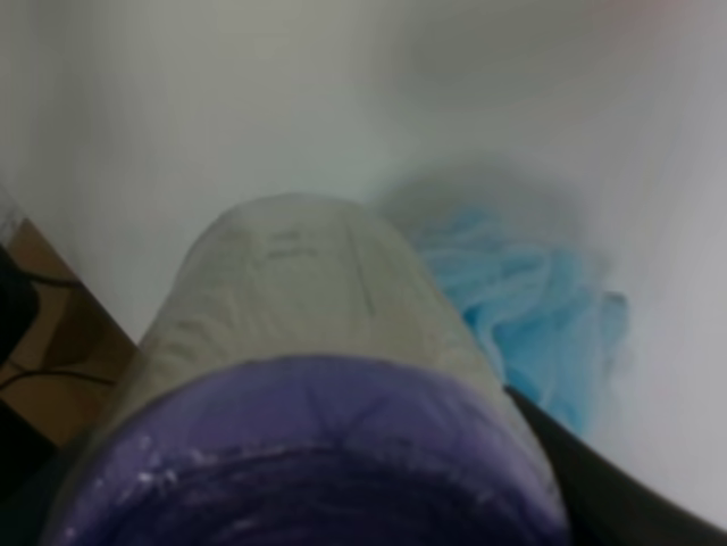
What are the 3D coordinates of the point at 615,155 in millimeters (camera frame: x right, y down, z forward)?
(126, -68, 362)

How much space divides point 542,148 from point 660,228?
75 mm

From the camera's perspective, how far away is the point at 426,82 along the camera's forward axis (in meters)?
0.41

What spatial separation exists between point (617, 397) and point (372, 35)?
253mm

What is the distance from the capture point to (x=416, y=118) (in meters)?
0.41

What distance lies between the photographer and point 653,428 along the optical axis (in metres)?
0.35

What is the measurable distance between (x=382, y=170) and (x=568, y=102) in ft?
0.37

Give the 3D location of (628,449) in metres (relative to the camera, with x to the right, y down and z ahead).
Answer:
(0.131, 0.082, 0.356)

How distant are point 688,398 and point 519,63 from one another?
197mm

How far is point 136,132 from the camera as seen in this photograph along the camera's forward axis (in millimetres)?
515

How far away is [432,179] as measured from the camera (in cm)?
40.8

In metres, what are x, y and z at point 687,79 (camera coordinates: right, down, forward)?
(0.157, -0.103, 0.347)

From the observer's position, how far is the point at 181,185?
495 mm

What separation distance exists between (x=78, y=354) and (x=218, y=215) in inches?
50.00

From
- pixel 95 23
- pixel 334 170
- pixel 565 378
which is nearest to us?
pixel 565 378

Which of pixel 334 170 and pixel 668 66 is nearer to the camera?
pixel 668 66

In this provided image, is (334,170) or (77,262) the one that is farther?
(77,262)

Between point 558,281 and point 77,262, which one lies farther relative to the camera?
point 77,262

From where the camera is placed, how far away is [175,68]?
498mm

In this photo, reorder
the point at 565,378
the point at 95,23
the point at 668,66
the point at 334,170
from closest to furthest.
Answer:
the point at 565,378 < the point at 668,66 < the point at 334,170 < the point at 95,23

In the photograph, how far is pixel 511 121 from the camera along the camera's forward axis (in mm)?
387

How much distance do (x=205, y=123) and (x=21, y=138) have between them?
7.57 inches

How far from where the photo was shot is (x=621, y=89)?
361mm
